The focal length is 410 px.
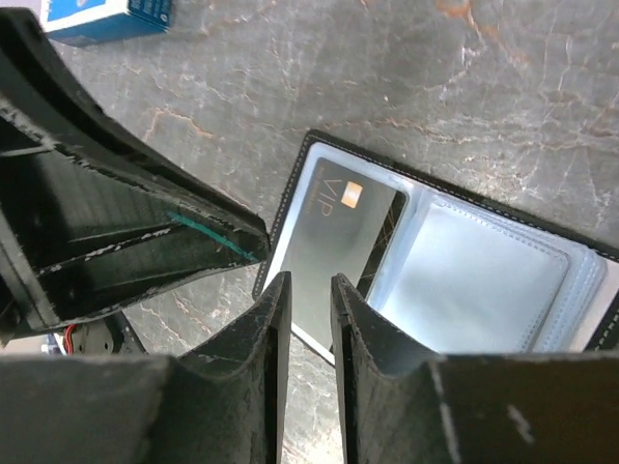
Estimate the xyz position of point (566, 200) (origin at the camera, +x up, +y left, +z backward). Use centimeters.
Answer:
(1.1, -9.1, -14.1)

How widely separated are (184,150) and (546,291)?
24.8 cm

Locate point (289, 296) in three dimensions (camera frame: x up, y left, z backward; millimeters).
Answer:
(-21, 6, -130)

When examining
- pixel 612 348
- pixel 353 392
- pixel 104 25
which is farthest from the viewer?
pixel 104 25

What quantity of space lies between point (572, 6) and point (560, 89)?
29mm

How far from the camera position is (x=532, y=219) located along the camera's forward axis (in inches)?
5.84

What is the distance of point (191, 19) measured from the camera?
29.3 centimetres

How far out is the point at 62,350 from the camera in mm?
429

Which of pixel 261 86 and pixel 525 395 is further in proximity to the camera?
pixel 261 86

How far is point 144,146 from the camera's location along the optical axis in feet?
0.532

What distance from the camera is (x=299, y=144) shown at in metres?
0.224

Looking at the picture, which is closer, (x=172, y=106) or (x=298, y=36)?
(x=298, y=36)

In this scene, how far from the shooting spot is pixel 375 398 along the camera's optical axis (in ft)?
0.150

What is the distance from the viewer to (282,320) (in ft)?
0.335

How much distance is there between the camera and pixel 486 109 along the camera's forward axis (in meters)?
0.159

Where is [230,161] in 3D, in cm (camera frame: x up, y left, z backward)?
(4.6, 5.0, -26.2)

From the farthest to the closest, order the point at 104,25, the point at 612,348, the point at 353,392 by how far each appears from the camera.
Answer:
the point at 104,25, the point at 612,348, the point at 353,392

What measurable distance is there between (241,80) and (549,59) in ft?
0.572

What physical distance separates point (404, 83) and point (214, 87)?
144mm

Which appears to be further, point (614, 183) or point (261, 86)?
point (261, 86)

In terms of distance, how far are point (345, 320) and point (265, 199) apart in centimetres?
15.2

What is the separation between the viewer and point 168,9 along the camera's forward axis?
307mm

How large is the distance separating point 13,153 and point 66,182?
0.053ft
